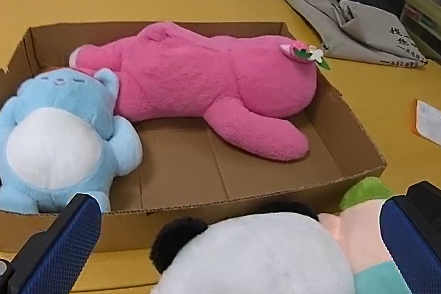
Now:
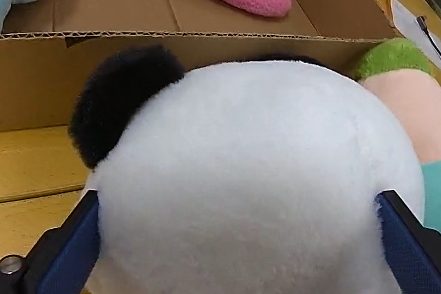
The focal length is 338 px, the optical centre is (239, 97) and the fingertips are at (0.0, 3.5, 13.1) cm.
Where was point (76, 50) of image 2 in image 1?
[152, 217]
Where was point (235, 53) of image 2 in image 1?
[243, 209]
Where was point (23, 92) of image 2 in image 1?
[125, 234]
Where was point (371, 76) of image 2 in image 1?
[347, 208]
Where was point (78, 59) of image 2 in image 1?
[153, 221]
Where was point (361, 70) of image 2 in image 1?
[341, 204]
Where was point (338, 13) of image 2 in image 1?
[345, 147]
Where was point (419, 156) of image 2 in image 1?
[354, 267]
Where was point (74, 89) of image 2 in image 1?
[153, 232]
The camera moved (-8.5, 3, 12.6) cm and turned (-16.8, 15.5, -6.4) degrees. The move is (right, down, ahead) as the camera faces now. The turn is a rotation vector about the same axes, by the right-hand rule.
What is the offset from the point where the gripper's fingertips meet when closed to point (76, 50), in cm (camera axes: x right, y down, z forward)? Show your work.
In image 1: (152, 217)
Lens distortion: too large to triangulate
Estimated depth: about 12.9 cm
Right of the camera: about -6.8 cm
Down from the camera: about -1.9 cm
From the fingertips = (right, down, depth) - fingertips = (-6.8, -1.9, 12.9) - (0.0, 3.5, 13.1) = (-6.8, -5.4, -0.2) cm
Would the fingertips close on that exact spot? no
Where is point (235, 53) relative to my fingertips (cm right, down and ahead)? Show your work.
In image 1: (243, 209)
Lens distortion: small
With the camera's turn undone = (243, 209) rotated by (16.8, -15.5, 6.4) degrees = (144, 102)
Shift in x = 144 - 235 = -91 px
Pixels from centre = 144 - 239 = -95 px
Depth = (focal length * move right - pixels from centre * move ahead) / shift = (338 * (-8.5) - (-95) * 12.6) / (-91) = (-2873 - (-1197)) / (-91) = -1676 / (-91) = 18.4 cm
Right of the camera = (x - centre x) * depth / focal length = (235 - 239) * 18.4 / 338 = -0.2 cm
Down from the camera = (y - centre y) * depth / focal length = (53 - 97) * 18.4 / 338 = -2.4 cm
From the fingertips = (right, down, depth) - fingertips = (-0.2, -2.4, 18.4) - (0.0, 3.5, 13.1) = (-0.2, -5.9, 5.3) cm
Would the fingertips close on that exact spot? no
